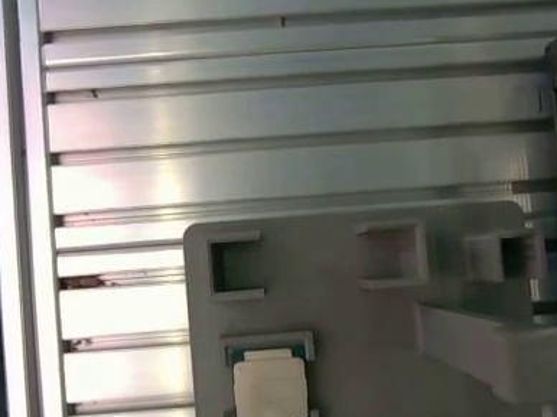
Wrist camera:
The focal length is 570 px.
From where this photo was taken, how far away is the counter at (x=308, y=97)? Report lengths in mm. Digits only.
373

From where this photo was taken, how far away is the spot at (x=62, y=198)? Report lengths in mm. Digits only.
360

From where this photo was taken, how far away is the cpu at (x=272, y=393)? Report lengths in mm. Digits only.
335

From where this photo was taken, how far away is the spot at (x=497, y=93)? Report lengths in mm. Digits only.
380

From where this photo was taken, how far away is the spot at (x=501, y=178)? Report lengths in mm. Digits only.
375

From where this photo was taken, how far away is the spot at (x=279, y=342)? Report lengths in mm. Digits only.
342

